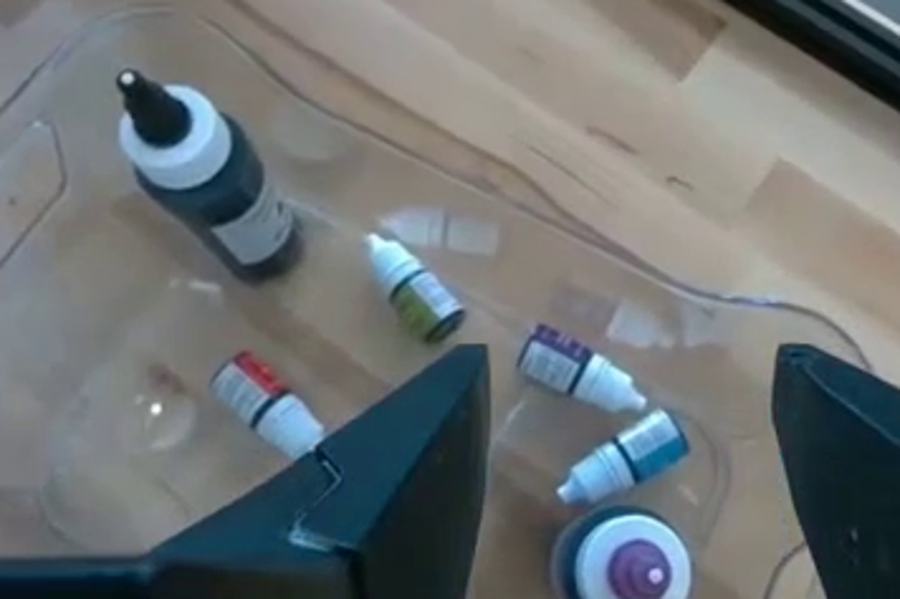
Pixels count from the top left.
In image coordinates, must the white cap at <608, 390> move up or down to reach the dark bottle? up
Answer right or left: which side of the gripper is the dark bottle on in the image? left
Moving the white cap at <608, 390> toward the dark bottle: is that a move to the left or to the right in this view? left
